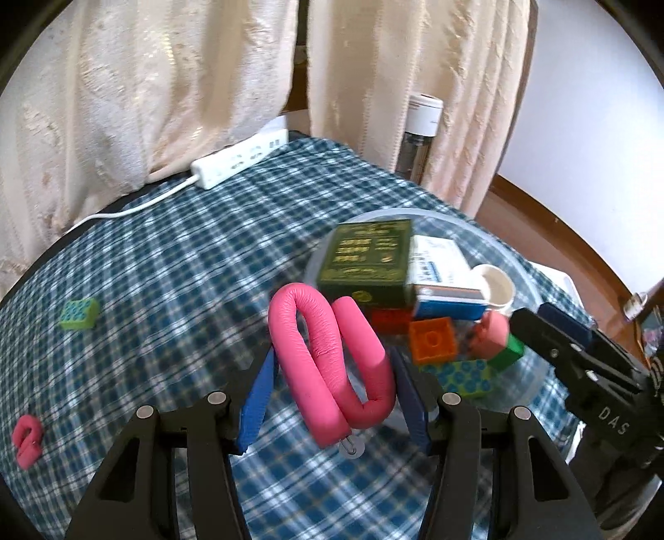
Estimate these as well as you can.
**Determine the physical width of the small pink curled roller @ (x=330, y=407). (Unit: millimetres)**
Something like 45 mm.

